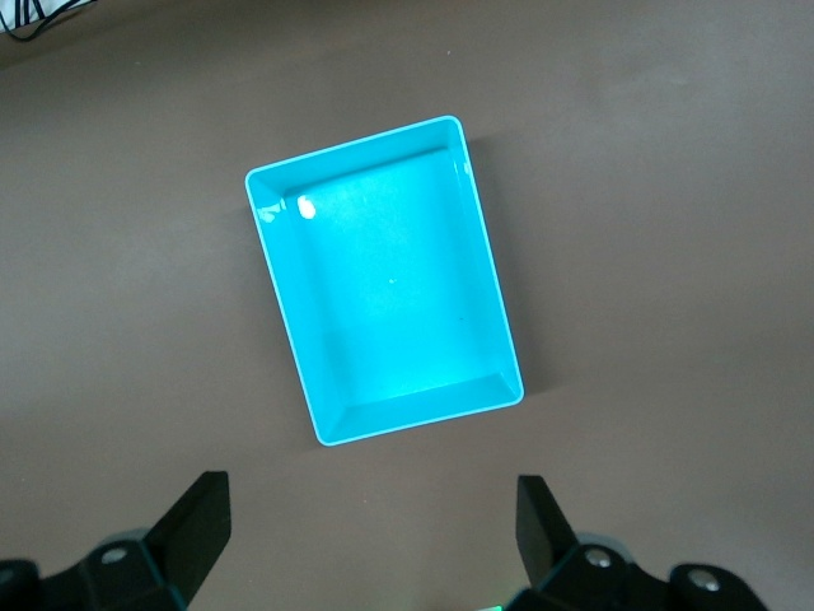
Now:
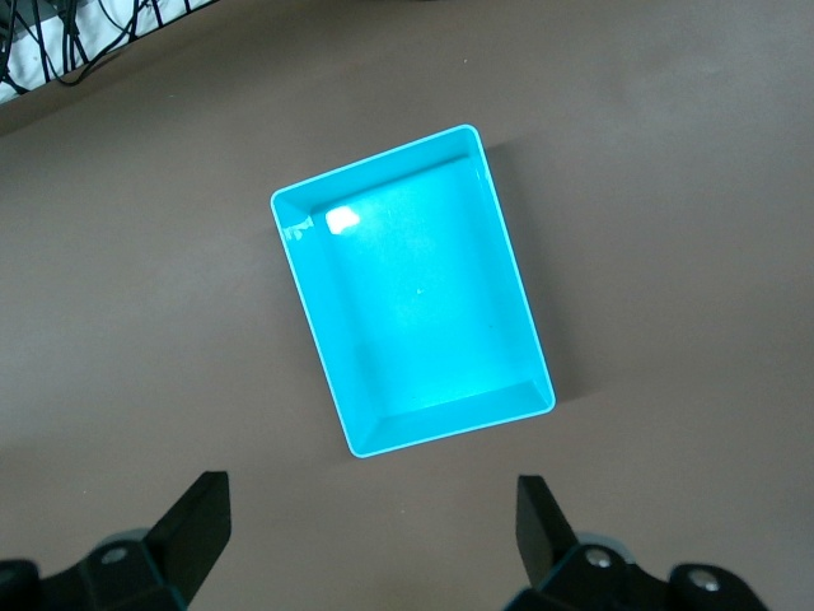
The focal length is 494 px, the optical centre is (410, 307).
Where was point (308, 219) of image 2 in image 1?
[281, 202]
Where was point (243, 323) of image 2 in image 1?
[207, 306]
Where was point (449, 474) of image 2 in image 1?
[414, 464]
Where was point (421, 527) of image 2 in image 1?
[383, 517]
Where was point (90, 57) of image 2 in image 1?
[47, 13]
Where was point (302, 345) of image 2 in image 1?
[268, 331]
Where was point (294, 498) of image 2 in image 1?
[254, 487]
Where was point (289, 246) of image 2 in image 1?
[262, 228]
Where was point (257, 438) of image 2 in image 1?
[217, 425]
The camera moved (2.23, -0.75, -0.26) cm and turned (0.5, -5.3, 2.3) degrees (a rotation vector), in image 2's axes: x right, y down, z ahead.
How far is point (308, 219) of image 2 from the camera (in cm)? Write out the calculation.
In image 1: (281, 202)
Lens distortion: small
With the camera's turn undone = (281, 202) rotated by (-0.5, 5.3, -2.3) degrees = (325, 213)
Shift in x = 325 - 308 = 17 px
Pixels from centre = 325 - 410 = -85 px
Depth = (focal length · move right - pixels from centre · move ahead) / shift = (494 · 2.23 - (-85) · (-0.26)) / 17 = (1101.62 - 22.1) / 17 = 1079.52 / 17 = 63.5 cm
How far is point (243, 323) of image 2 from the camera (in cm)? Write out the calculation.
In image 1: (207, 306)
Lens distortion: small
With the camera's turn undone = (207, 306) rotated by (-0.5, 5.3, -2.3) degrees = (259, 317)
Shift in x = 259 - 243 = 16 px
Pixels from centre = 259 - 410 = -151 px
Depth = (focal length · move right - pixels from centre · move ahead) / shift = (494 · 2.23 - (-151) · (-0.26)) / 16 = (1101.62 - 39.26) / 16 = 1062.36 / 16 = 66.4 cm
